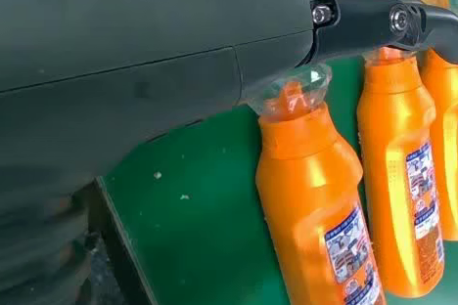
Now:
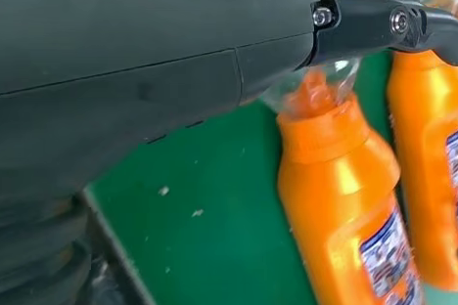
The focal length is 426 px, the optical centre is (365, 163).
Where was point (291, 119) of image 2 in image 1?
[270, 121]
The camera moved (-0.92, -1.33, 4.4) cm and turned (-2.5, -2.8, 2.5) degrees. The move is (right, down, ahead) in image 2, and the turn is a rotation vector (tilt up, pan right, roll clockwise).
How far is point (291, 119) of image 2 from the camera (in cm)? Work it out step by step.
Same point in image 1: (270, 121)
Lens distortion: small
Without the rotation = (270, 121) rotated by (2.5, 2.8, -2.5) degrees = (289, 106)
Parallax in y = 106 - 119 = -13 px
Pixels from centre = 106 - 163 = -57 px
Depth = (focal length · move down - pixels from centre · move ahead) / parallax = (426 · (-1.33) - (-57) · 4.4) / (-13) = (-566.58 - (-250.8)) / (-13) = -315.78 / (-13) = 24.3 cm
